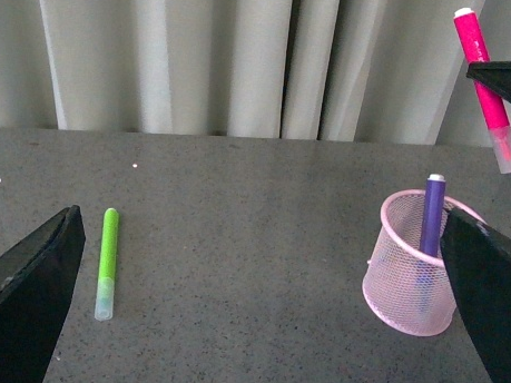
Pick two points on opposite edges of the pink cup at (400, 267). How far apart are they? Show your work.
Real size ≈ 12.2 cm
Edge pixels: (383, 205), (420, 334)
Apparent size = √((420 − 383)² + (334 − 205)²) = 134 px
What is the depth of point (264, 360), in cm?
36.4
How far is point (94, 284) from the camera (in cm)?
42.0
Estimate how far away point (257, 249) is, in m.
0.470
